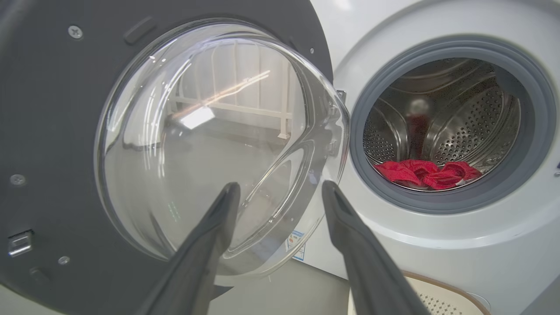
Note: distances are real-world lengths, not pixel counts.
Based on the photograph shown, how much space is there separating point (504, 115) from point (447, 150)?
173 mm

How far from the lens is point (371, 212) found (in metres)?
0.514

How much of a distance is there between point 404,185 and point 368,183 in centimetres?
10.2

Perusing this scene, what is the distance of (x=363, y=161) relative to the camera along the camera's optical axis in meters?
0.476

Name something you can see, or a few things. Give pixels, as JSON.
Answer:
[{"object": "door glass", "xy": [175, 131]}]

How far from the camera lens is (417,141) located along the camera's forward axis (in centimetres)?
71.9

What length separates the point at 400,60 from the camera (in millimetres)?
376

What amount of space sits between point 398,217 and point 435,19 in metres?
0.394

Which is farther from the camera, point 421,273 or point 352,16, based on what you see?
point 421,273

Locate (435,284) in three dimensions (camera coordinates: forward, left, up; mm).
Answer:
(486, -366, -272)

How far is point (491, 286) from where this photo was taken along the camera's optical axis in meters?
0.440

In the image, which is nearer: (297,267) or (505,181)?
(505,181)

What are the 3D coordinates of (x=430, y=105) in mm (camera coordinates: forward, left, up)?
(669, -482, 205)

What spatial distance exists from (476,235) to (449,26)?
0.406 meters

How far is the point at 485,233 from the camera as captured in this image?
0.417 metres

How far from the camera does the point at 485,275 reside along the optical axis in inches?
17.12

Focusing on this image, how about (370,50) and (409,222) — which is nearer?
(370,50)

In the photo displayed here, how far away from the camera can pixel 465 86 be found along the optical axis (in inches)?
24.15
